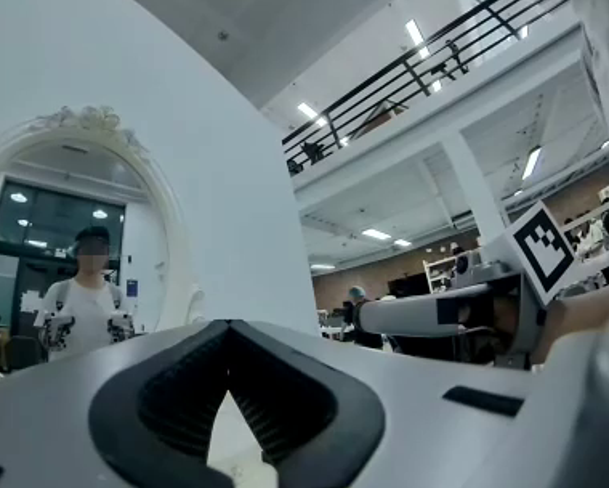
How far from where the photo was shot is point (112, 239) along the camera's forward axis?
0.431m

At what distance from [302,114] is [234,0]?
2434mm

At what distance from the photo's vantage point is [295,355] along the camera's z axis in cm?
8.3

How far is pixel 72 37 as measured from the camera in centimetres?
32.4

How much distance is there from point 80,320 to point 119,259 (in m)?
0.157

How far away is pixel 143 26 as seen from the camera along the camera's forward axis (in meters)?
0.588

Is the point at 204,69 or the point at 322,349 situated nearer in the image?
the point at 322,349

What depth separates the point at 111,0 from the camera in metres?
0.456

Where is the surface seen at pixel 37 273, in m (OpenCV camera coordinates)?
(-0.483, 0.086, 0.281)

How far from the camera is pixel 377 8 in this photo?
2960 mm

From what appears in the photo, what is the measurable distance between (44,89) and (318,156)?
3539mm

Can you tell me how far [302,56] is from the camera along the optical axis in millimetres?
3456

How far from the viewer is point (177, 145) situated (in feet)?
1.965

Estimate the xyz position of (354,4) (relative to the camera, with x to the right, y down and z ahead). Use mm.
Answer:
(1108, -3609, 2827)

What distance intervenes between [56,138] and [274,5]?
3.987m

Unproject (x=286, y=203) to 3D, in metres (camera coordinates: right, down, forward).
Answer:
(-0.079, -0.182, 1.090)

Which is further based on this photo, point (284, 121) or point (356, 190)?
point (284, 121)

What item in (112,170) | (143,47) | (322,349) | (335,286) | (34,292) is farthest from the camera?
(335,286)

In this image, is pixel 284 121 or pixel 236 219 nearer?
pixel 236 219

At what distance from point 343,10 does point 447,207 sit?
3.873 meters

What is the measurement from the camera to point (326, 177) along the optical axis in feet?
10.908

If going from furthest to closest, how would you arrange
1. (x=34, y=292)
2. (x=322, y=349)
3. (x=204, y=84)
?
(x=204, y=84) > (x=34, y=292) > (x=322, y=349)

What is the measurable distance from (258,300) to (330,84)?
14.665ft
